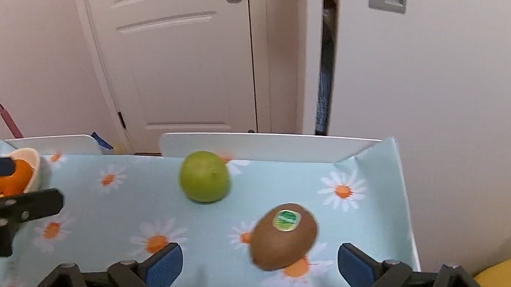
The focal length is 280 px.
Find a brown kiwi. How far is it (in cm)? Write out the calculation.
Location: (284, 235)
Edge pixels: (255, 264), (308, 211)
Span in pixels = sqrt((308 - 255)^2 + (264 - 211)^2) = 75 px
Actual span: about 6.4 cm
Depth = focal length * actual span / span in pixels = 280 * 6.4 / 75 = 23.9 cm
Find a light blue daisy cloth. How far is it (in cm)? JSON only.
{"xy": [127, 206], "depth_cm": 29.2}
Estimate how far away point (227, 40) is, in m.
1.04
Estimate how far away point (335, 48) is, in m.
0.29
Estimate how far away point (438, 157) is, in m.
0.38
